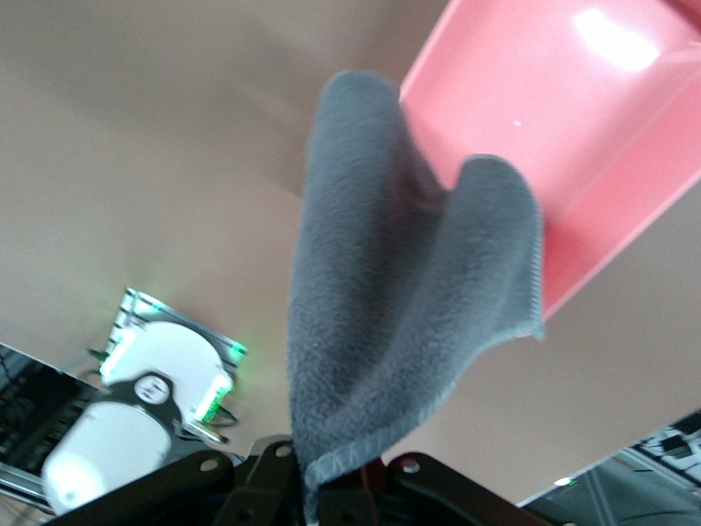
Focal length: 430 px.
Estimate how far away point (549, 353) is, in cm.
58.2
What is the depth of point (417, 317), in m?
0.130
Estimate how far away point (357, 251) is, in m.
0.145
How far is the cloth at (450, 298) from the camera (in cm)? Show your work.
True size ≈ 8.5 cm
Edge pixels: (291, 298), (540, 298)
Size in the image = 540 − 291 = 249 px
Depth = focal length × true size ÷ size in the image = 430 × 8.5 ÷ 249 = 14.7 cm
